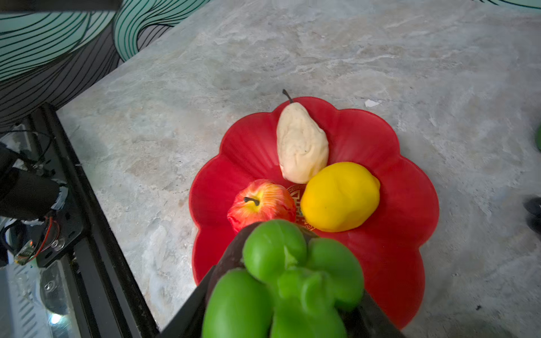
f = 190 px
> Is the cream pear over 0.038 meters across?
yes
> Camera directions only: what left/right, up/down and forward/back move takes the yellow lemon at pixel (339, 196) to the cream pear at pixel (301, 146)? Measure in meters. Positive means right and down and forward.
(-0.033, -0.047, 0.027)
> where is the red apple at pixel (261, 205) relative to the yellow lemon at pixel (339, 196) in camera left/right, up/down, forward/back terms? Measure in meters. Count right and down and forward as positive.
(-0.076, 0.008, 0.000)
